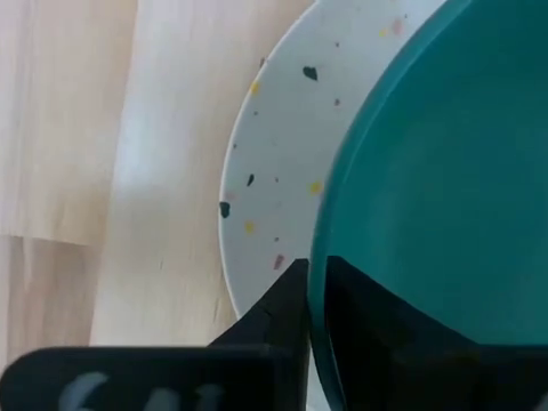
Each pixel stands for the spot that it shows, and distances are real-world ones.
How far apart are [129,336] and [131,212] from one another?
4.6 cm

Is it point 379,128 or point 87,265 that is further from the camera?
point 87,265

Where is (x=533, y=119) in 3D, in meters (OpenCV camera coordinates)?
(0.080, -0.026, 0.111)

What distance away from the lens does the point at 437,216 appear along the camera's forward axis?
0.117 m

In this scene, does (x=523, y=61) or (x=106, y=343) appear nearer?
(x=523, y=61)

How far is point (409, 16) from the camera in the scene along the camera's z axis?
0.133m

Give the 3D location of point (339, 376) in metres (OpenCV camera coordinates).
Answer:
(0.016, 0.041, 0.089)

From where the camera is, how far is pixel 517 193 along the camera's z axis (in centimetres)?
11.9

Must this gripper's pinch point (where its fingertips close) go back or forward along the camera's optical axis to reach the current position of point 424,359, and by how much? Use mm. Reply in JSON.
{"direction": "back", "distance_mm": 61}

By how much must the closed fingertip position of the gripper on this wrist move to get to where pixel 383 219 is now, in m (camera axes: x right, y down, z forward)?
(0.021, -0.016, 0.003)

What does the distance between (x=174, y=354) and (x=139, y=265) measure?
4.12 inches

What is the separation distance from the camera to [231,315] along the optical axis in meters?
0.140

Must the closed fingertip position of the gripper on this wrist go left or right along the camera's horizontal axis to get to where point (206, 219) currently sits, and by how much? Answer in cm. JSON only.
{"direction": "left", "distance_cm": 3.7}

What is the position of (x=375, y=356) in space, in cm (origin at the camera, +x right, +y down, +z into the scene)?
(1.8, 2.7, 6.4)

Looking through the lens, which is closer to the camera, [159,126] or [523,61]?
[523,61]

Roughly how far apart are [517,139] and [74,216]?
5.76 inches

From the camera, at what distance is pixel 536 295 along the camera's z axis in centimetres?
12.5

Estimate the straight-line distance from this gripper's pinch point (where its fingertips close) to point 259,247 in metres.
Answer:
0.033

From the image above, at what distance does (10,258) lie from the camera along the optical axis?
125mm

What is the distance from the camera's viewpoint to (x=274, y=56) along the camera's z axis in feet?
0.421

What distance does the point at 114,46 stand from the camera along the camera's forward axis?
121 millimetres

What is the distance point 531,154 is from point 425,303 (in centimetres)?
5.8

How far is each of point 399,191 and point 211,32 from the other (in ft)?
0.266

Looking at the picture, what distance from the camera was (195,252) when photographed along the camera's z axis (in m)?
0.135

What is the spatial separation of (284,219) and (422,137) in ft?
0.184
